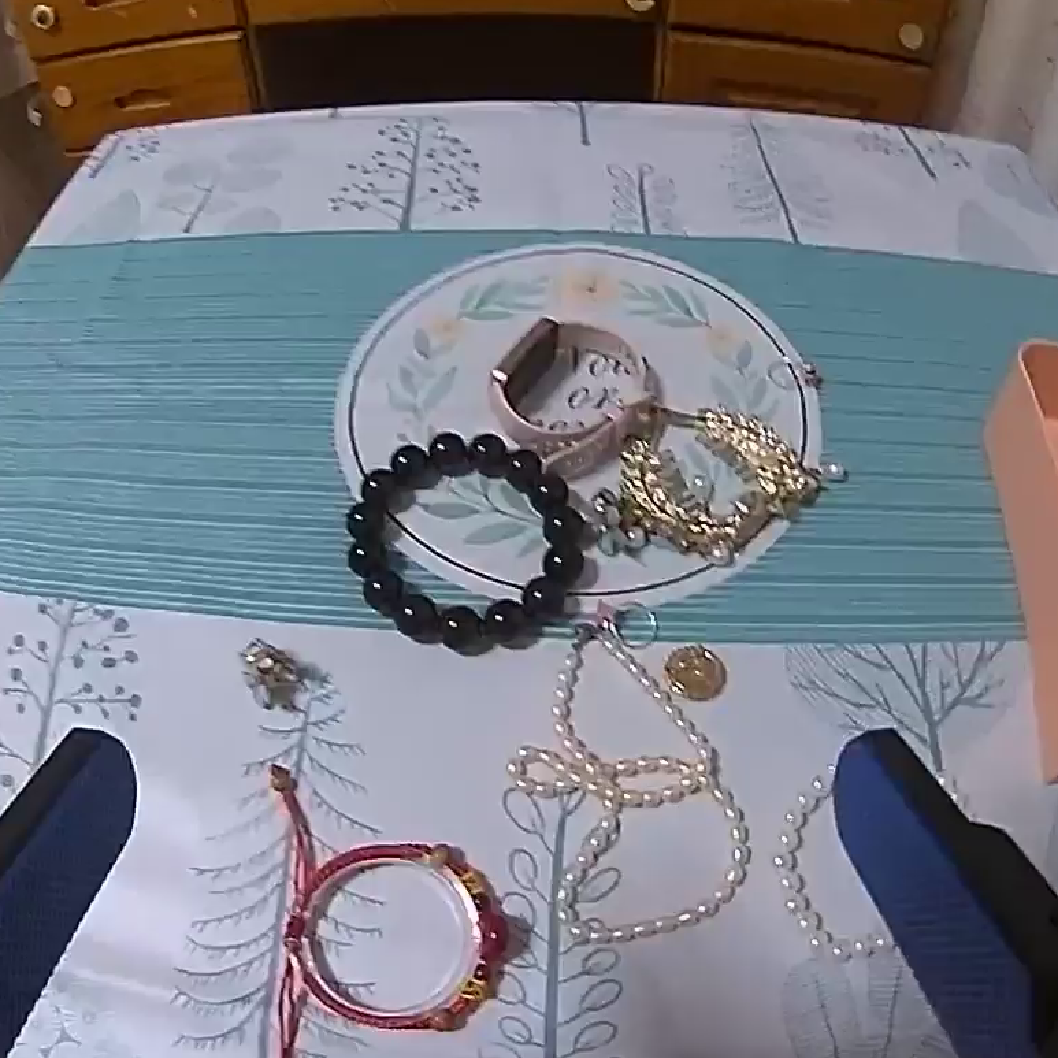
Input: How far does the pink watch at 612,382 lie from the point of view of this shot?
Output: The camera is separated from the pink watch at 612,382 by 361 millimeters.
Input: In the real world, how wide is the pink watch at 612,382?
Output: In reality, the pink watch at 612,382 is 60 millimeters wide.
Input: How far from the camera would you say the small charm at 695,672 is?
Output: Looking through the camera, the small charm at 695,672 is about 274 millimeters away.
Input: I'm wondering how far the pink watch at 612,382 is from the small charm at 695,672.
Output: The actual distance between the small charm at 695,672 and the pink watch at 612,382 is close to 139 millimeters.
